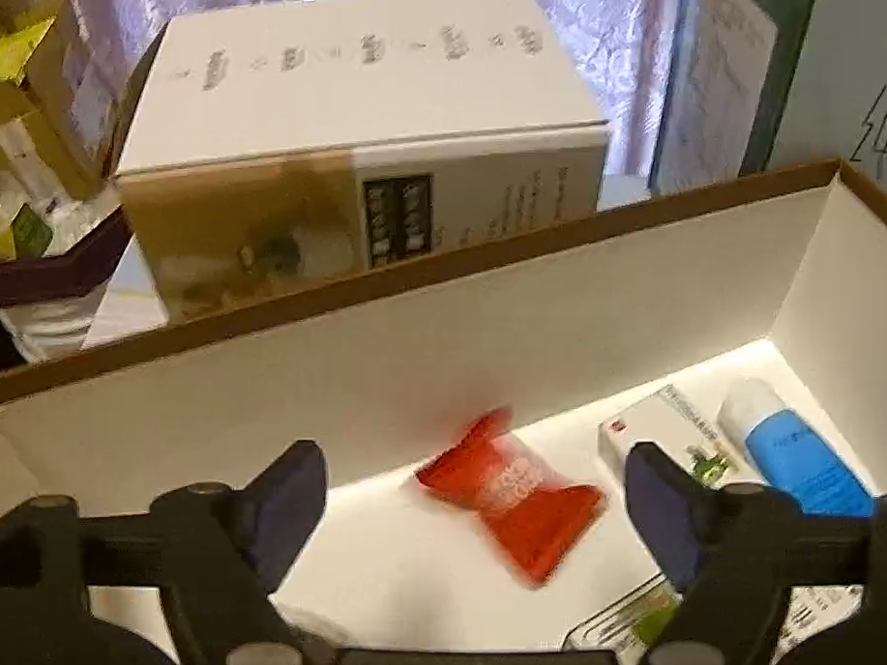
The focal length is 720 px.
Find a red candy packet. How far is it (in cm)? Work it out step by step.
Position in the image: (536, 514)
Edge pixels: (459, 443), (573, 544)
Span in pixels = √((573 - 459)² + (544 - 443)²) = 152 px
Real span ≈ 6.1 cm
Depth = focal length × real span / span in pixels = 720 × 6.1 / 152 = 28.9 cm
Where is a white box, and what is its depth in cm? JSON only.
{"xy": [300, 144], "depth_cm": 24.6}
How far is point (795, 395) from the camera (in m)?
0.334
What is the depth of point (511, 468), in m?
0.276
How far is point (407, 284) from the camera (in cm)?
23.1
